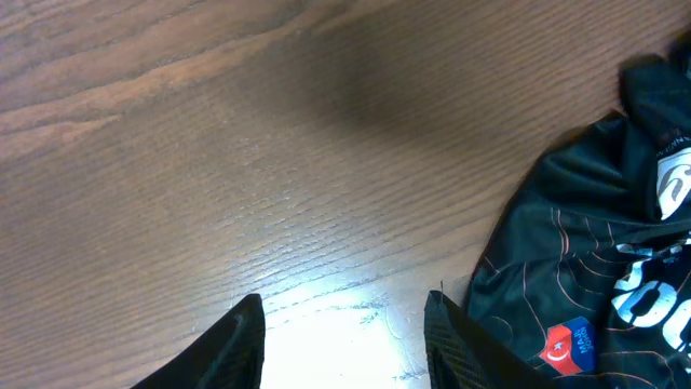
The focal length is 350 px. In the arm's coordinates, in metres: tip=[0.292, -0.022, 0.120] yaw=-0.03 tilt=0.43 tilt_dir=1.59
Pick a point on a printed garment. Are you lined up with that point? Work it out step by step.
Printed garment: pixel (579, 295)
Where the gripper would land: (348, 247)
Error right in the image ≈ 0.146 m
Error up in the image ≈ -0.029 m
Image right, in the arm's axes = (cos(yaw), sin(yaw)) = (cos(-0.03), sin(-0.03)) = (1.000, -0.030)
Image up, in the arm's axes = (-sin(yaw), cos(yaw)) = (0.030, 1.000)
Move = error right × image right + error up × image up = 0.146 × (1.000, -0.030) + (-0.029) × (0.030, 1.000) = (0.145, -0.033) m
Goal = tip + move = (0.292, -0.022) + (0.145, -0.033) = (0.437, -0.055) m
Distance to move = √(0.145² + (-0.033)²) = 0.149 m
Lined up (within 0.02 m)? 0.149 ≥ 0.02, so no
